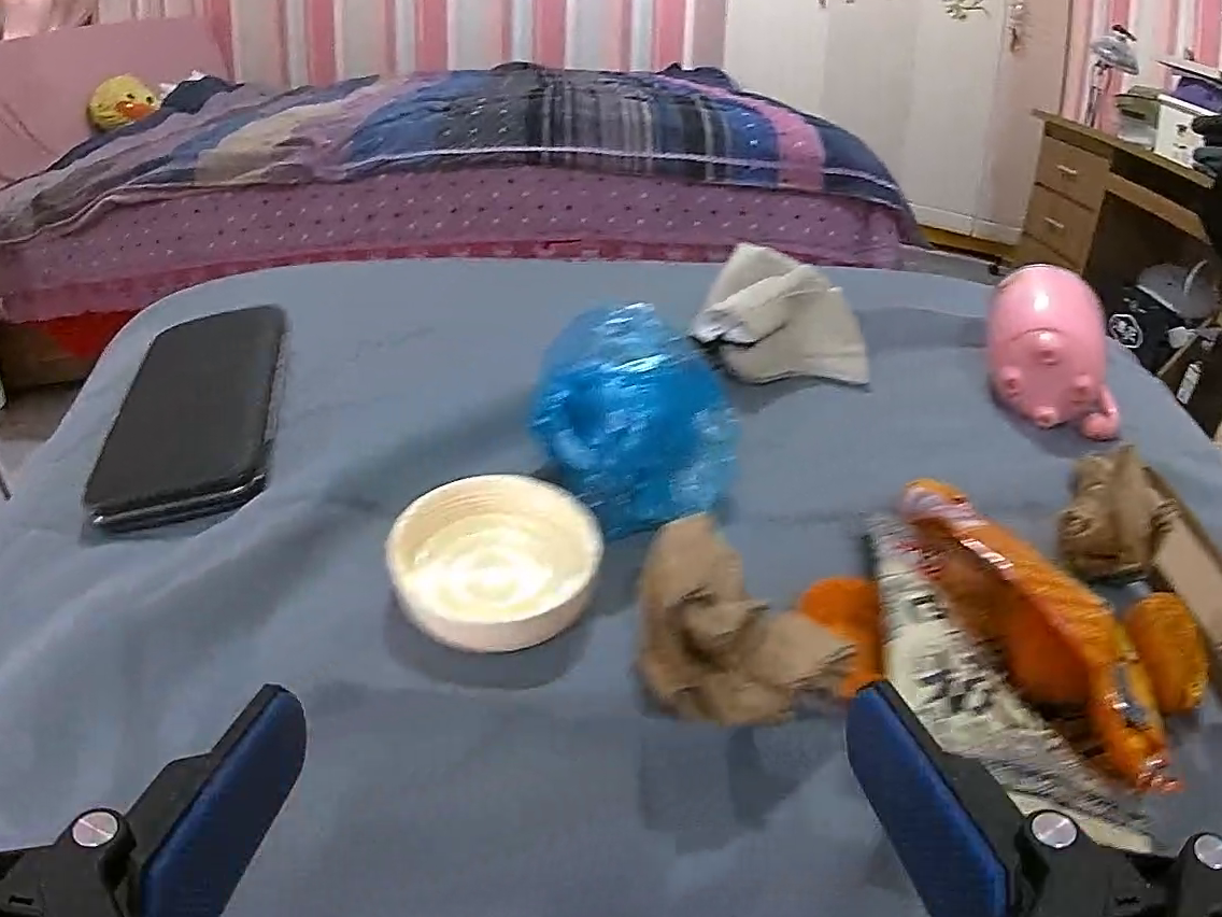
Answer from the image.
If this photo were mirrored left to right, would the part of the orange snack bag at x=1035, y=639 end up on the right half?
No.
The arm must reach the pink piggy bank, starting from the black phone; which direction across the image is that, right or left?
Right.
